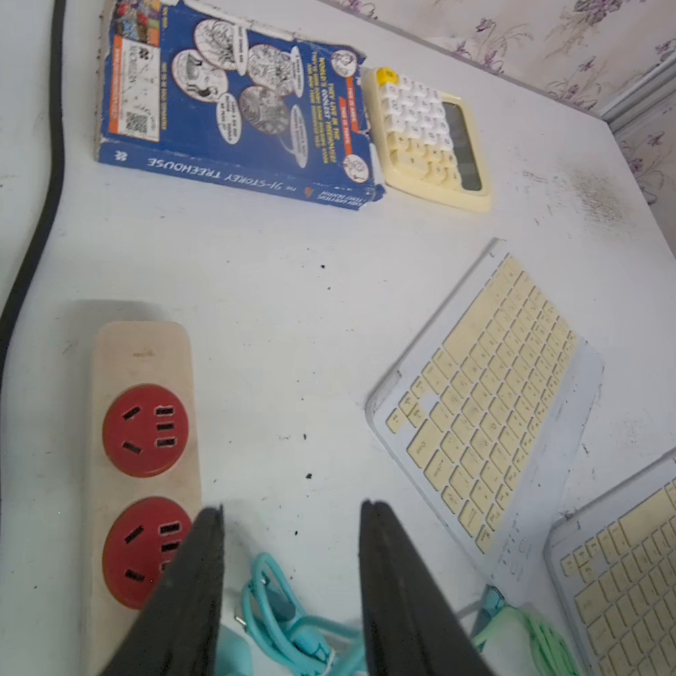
Does the beige power strip seen at (142,426) lie on the left-hand or right-hand side of the gripper?
Left.
Along the approach direction, how far must the gripper still advance to reach the beige power strip seen at (142,426), in inches? Roughly is fine.
Approx. 3 inches.
